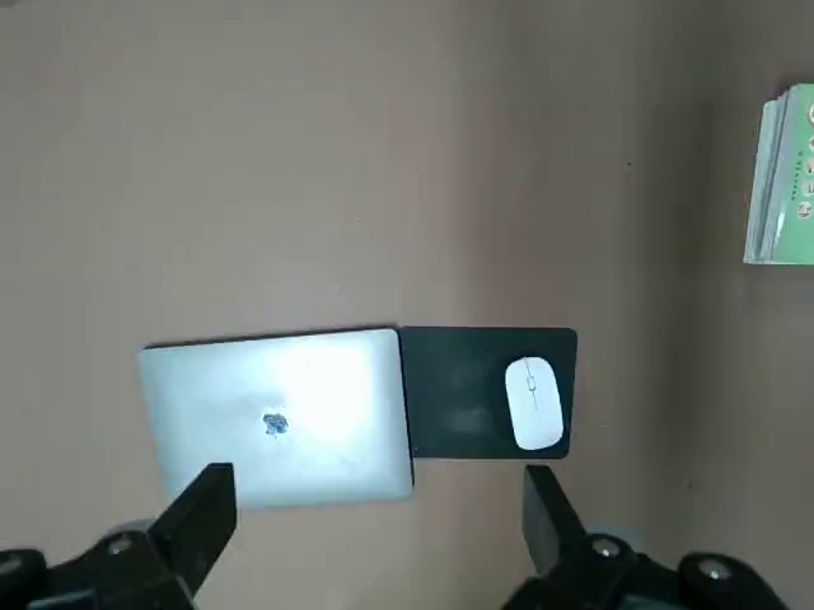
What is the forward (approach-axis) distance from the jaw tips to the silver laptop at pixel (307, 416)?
407 mm or so.
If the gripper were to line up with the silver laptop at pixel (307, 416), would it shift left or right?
Confirmed: left.
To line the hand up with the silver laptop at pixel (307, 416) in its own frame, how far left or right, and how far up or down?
The gripper should go 118 mm to the left and 124 mm down.
